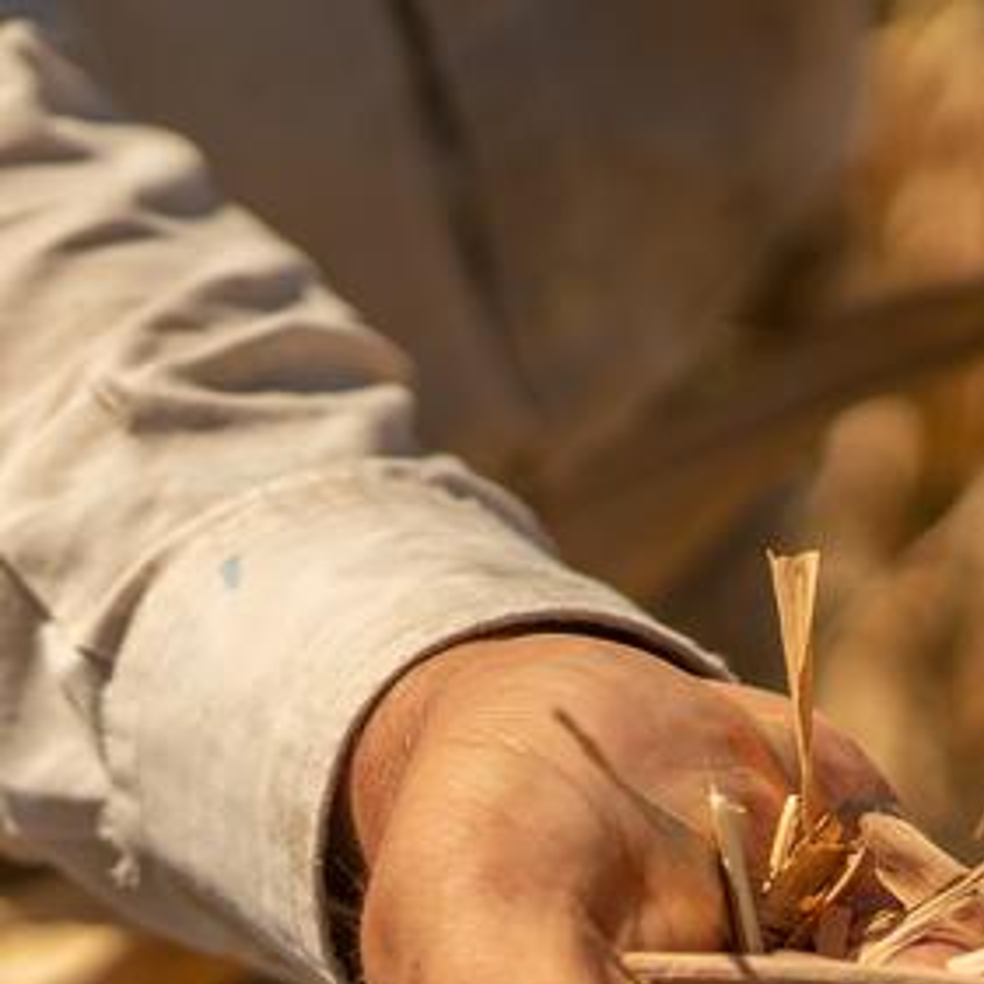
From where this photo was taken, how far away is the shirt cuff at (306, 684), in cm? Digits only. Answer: 101.7
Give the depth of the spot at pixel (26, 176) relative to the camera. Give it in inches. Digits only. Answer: 44.0
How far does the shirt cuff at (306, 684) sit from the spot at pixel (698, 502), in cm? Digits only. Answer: 43.1
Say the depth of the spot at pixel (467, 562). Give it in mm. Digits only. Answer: 1026
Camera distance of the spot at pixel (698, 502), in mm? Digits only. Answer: 1445
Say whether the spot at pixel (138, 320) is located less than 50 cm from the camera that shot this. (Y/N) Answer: N.
